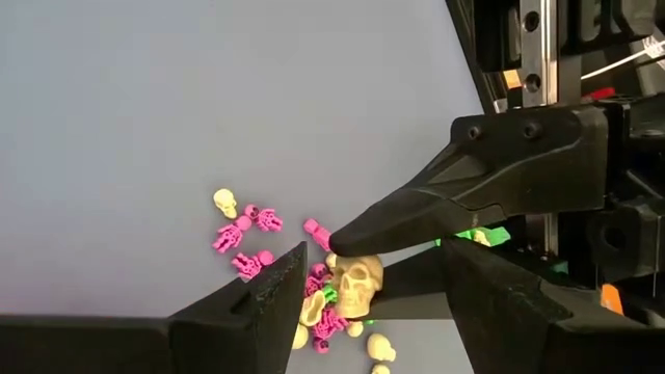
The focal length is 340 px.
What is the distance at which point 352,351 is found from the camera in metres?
0.32

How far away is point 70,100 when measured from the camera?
0.23 metres

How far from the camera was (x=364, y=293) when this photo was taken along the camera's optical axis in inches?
4.04

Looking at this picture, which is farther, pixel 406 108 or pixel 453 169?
pixel 406 108

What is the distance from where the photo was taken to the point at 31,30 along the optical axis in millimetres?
222

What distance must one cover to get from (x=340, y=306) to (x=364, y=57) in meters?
0.36

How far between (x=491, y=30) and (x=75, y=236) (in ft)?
0.87

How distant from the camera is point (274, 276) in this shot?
0.07 metres

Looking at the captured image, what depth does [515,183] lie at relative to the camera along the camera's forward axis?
0.340 ft

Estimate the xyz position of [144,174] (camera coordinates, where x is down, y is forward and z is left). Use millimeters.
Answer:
(-12, 245, 140)

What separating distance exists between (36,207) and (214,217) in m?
0.11

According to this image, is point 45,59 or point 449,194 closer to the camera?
point 449,194

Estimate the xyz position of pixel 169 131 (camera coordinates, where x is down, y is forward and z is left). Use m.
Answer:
(-0.046, 0.261, 0.129)

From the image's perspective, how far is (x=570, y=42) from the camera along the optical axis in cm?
11.6

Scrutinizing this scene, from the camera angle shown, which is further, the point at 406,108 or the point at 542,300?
the point at 406,108

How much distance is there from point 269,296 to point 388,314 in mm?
52

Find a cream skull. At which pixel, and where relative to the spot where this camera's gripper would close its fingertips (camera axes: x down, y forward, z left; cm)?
(355, 286), offset (1.0, -0.8, 0.4)

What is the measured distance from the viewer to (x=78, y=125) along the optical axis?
8.93 inches
